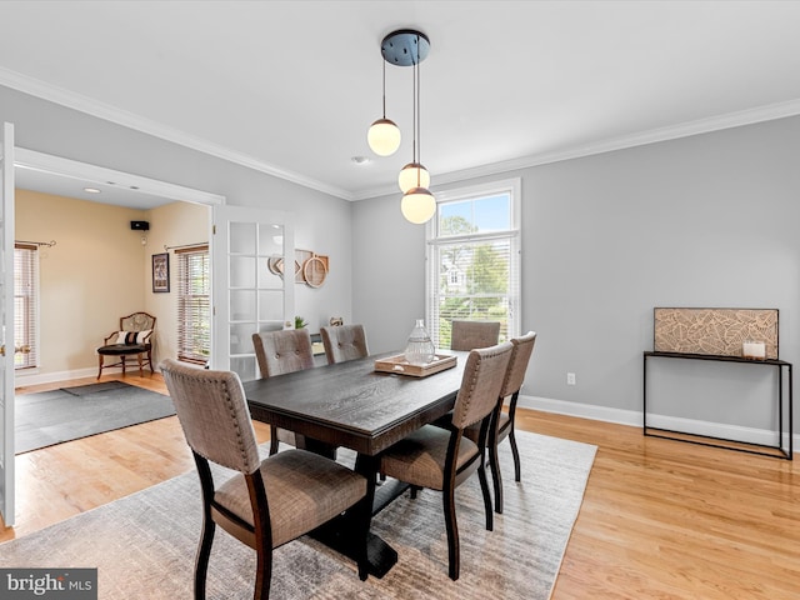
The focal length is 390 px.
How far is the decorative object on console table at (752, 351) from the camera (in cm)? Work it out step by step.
Endpoints: (742, 350), (766, 350)
Real size: about 18.7 cm
Apparent size = 766 - 742 = 24 px
Distance = focal length * real size / apparent size = 390 * 18.7 / 24 = 303.9 cm
